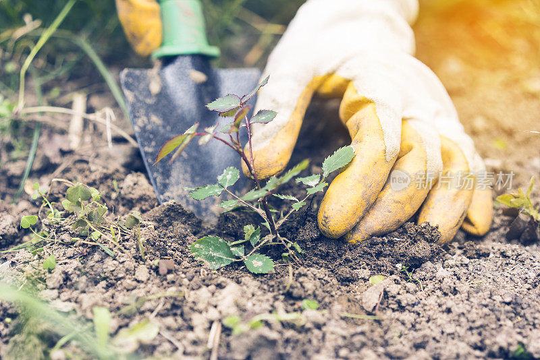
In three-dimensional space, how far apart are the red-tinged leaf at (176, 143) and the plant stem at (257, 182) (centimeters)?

Looks like 5.3 cm.

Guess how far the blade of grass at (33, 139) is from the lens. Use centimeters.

It's roughly 38.3 cm from the lens.

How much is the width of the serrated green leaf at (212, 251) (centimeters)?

1.7 cm

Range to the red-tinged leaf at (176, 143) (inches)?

9.8 in, roughly.

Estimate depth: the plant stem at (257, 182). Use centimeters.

I'd say 27.5 cm.

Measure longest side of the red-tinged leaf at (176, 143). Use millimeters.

About 30 mm, I think.

